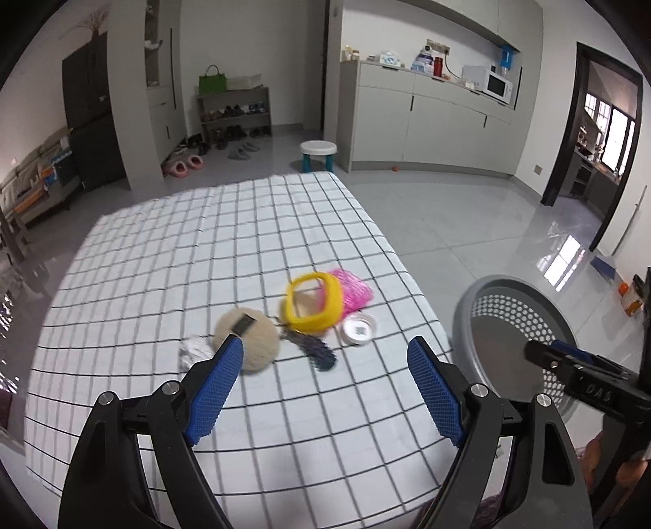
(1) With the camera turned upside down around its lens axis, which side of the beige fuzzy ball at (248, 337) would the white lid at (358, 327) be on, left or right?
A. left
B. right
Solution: A
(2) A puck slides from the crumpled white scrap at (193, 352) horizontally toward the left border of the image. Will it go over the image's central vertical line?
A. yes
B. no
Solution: B
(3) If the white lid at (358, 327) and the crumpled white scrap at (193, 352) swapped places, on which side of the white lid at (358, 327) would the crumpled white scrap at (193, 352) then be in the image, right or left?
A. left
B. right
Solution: B
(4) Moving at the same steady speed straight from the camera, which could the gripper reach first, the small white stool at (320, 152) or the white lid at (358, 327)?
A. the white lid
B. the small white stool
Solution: A
